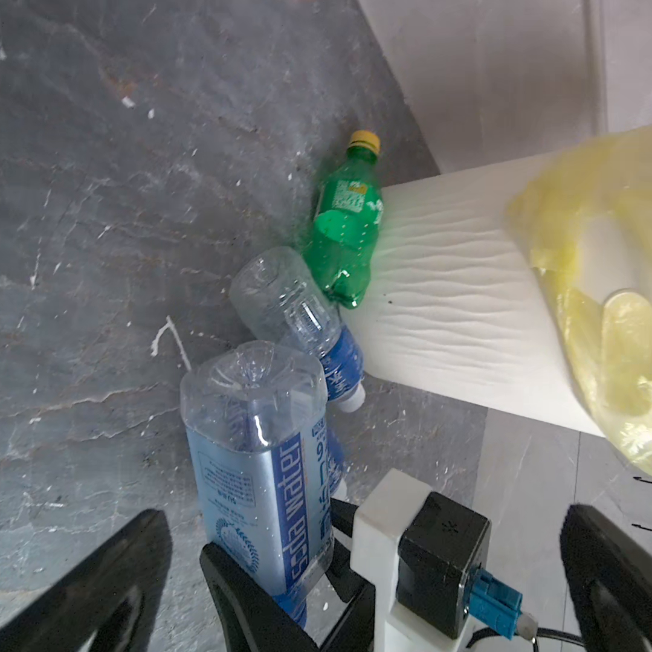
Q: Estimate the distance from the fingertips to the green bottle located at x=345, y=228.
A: 11.1 inches
